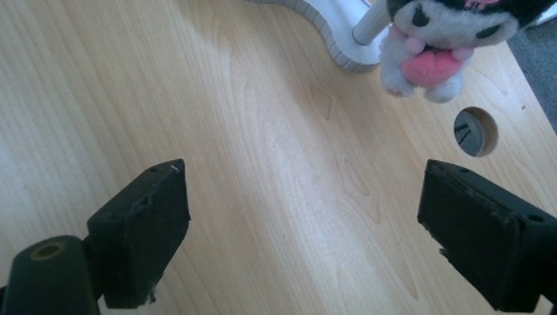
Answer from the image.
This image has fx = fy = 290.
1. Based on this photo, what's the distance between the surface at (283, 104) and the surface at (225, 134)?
The real-world distance between the surface at (283, 104) and the surface at (225, 134) is approximately 0.055m.
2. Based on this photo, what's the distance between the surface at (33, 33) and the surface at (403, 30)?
The real-world distance between the surface at (33, 33) and the surface at (403, 30) is approximately 0.261m.
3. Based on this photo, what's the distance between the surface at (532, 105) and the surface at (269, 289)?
The real-world distance between the surface at (532, 105) and the surface at (269, 289) is approximately 0.316m.
